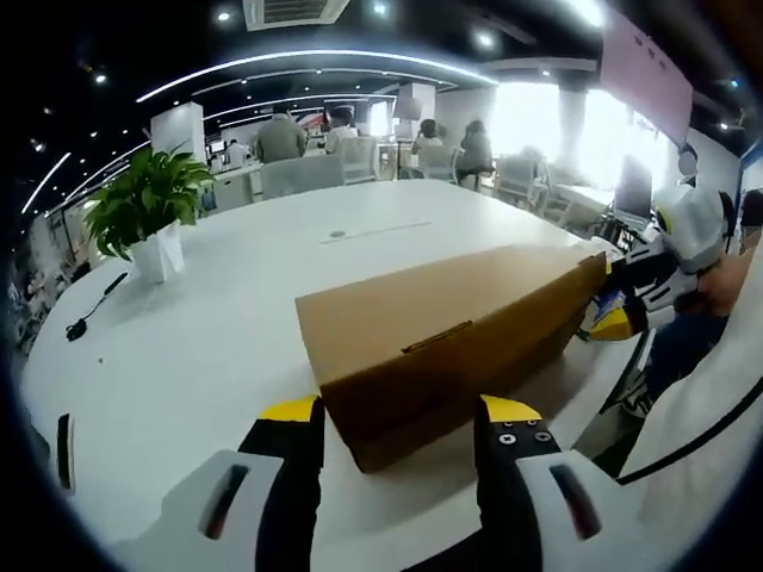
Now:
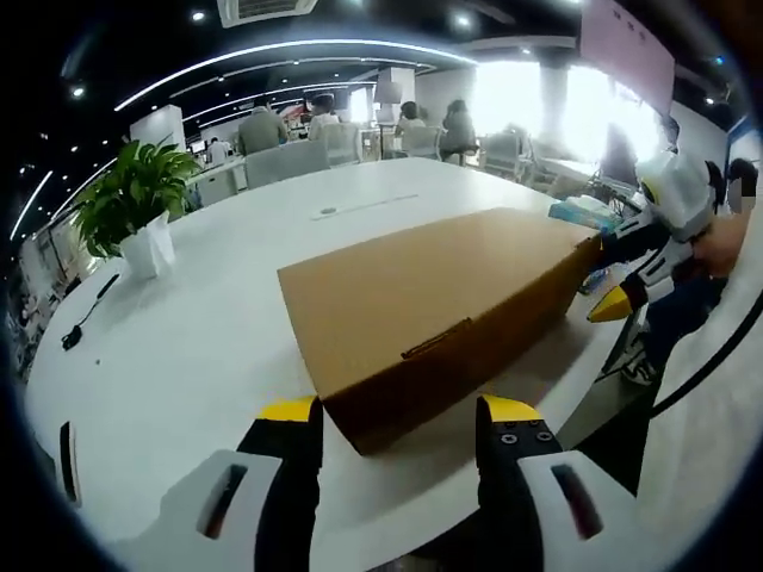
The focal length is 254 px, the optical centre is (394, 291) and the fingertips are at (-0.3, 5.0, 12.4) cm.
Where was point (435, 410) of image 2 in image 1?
[438, 432]
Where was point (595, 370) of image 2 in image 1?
[593, 407]
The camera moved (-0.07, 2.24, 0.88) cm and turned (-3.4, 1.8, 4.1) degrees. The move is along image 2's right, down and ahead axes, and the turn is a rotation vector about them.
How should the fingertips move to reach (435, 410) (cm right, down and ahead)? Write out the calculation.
Same point in image 1: (438, 432)
Lens distortion: too large to triangulate
Depth by eye: about 19.2 cm
Right of the camera: about 3.5 cm
Down from the camera: about 9.9 cm
From the fingertips = (right, down, depth) - fingertips = (3.5, 9.9, 19.2) - (-0.3, 5.0, 12.4) = (3.8, 4.9, 6.8) cm
Would closing now pinch that exact spot? no
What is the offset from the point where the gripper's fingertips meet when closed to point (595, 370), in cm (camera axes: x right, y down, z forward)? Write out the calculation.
Same point in image 1: (593, 407)
Lens distortion: too large to triangulate
Depth by eye: about 20.9 cm
Right of the camera: about 22.9 cm
Down from the camera: about 9.0 cm
From the fingertips = (right, down, depth) - fingertips = (22.9, 9.0, 20.9) - (-0.3, 5.0, 12.4) = (23.2, 4.0, 8.5) cm
Would closing now pinch that exact spot? no
